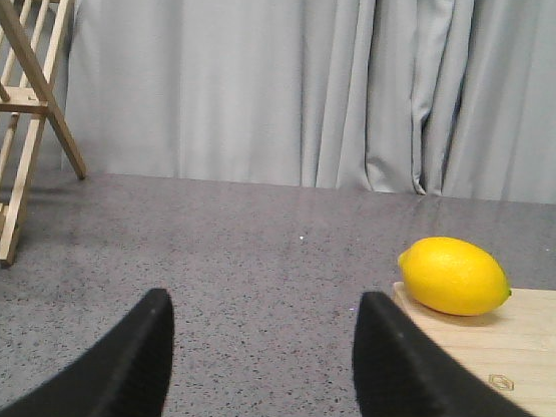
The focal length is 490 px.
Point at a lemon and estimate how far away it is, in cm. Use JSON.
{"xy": [451, 274], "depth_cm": 40.5}
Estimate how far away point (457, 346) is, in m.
0.385
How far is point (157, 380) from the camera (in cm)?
9.8
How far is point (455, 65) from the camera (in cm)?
73.3
